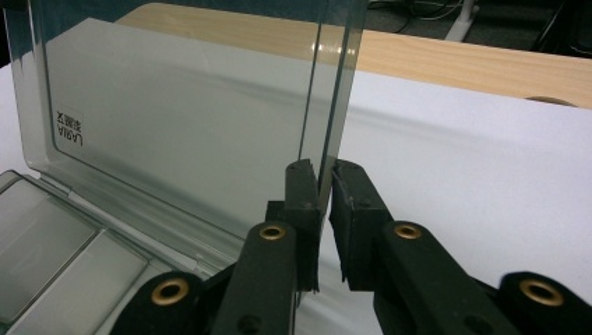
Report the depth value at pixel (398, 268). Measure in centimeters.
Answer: 6.2
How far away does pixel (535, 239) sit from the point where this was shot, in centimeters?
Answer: 15.0
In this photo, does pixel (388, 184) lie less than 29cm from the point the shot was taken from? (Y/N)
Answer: Y.
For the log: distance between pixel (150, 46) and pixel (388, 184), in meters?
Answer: 0.147
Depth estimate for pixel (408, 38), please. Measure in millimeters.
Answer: 311
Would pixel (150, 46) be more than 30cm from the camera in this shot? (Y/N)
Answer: N.
